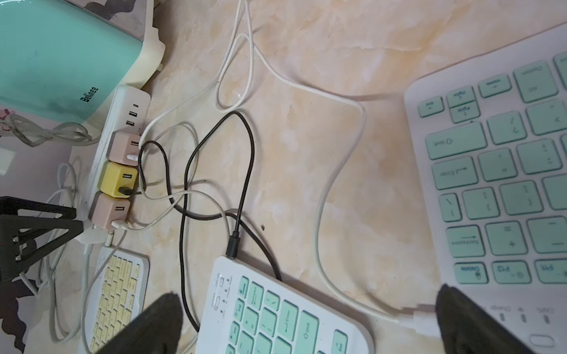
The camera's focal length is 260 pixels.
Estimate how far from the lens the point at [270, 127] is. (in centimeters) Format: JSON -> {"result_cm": 25.2}
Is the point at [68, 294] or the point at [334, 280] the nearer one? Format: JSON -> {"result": "point at [334, 280]"}
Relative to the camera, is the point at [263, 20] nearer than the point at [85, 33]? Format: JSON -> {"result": true}
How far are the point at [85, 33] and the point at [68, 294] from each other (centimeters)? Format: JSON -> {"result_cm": 40.8}
